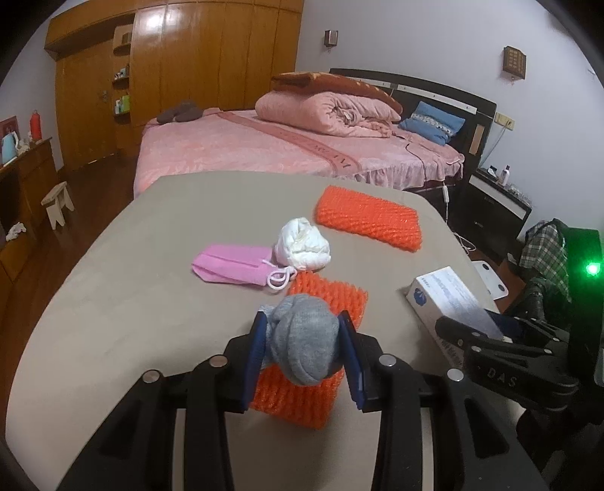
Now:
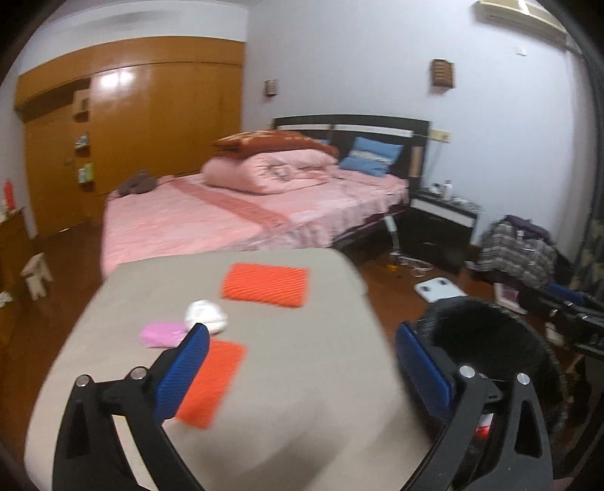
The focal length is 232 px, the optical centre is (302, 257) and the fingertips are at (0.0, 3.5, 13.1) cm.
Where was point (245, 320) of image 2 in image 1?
[353, 256]
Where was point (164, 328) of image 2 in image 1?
[231, 254]
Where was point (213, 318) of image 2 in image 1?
[319, 246]
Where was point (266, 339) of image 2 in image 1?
[387, 286]
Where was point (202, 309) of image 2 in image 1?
[306, 231]
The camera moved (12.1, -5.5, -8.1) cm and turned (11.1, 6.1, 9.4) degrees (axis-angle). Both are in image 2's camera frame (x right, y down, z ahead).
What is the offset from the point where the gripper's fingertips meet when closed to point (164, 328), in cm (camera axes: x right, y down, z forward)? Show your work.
Match in image 1: (231, 254)
Lens distortion: too large to triangulate
Depth: about 28.2 cm
Right of the camera: about -20.1 cm
Down from the camera: about 10.3 cm
From the fingertips = (right, down, depth) - fingertips = (-20.1, 10.3, 28.2) - (0.0, 3.5, 13.1) = (-20.1, 6.8, 15.1) cm
Would closing now pinch that exact spot? no
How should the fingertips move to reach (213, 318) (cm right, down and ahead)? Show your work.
Match in image 1: (319, 246)
Lens distortion: too large to triangulate
Depth: about 30.2 cm
Right of the camera: about -12.5 cm
Down from the camera: about 8.6 cm
From the fingertips = (right, down, depth) - fingertips = (-12.5, 8.6, 30.2) - (0.0, 3.5, 13.1) = (-12.5, 5.1, 17.1) cm
Would closing now pinch that exact spot? no
